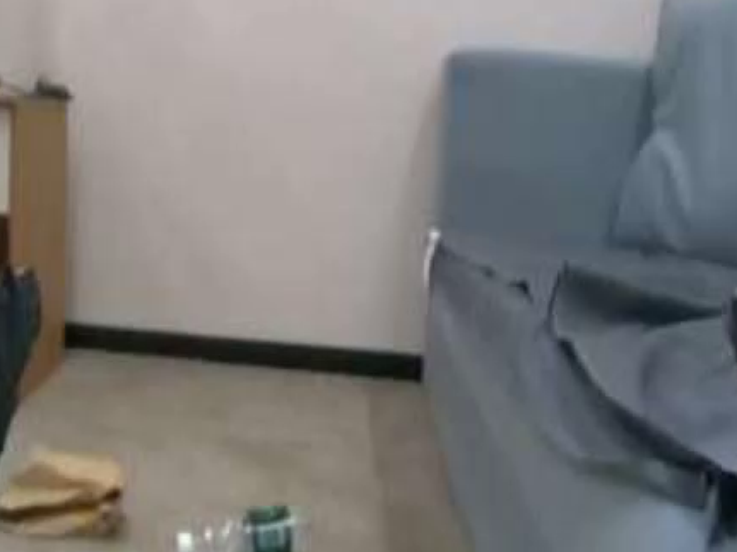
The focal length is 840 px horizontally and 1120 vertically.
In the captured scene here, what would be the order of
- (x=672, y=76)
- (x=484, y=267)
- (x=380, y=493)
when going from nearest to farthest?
(x=484, y=267) < (x=380, y=493) < (x=672, y=76)

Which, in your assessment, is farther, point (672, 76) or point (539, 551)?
point (672, 76)

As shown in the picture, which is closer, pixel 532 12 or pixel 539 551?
pixel 539 551

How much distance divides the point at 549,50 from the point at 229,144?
718 mm

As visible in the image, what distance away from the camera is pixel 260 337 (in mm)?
1912

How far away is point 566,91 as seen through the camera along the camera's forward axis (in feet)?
5.754

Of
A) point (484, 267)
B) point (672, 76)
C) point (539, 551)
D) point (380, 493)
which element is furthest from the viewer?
point (672, 76)

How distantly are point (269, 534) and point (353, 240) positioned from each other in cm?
88.8

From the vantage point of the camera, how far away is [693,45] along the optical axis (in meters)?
1.625

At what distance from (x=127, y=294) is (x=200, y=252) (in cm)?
18.5

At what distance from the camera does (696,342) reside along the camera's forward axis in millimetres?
807

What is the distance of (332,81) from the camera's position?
1875 millimetres

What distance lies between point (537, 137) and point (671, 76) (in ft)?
0.875

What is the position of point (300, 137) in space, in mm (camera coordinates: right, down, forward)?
(-158, -235, 1881)

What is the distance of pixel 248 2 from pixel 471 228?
2.036 ft

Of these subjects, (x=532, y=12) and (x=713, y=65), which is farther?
(x=532, y=12)

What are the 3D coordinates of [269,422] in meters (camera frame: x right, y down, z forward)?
(-0.194, 0.214, 1.599)

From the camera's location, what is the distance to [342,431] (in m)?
1.608

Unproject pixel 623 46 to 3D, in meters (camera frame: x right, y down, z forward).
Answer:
(0.563, -0.382, 1.902)

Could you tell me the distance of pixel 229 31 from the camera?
1.853 m

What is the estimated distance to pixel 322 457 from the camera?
1.475m

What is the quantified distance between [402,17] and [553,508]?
51.65 inches

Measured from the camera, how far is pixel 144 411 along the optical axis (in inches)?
62.01
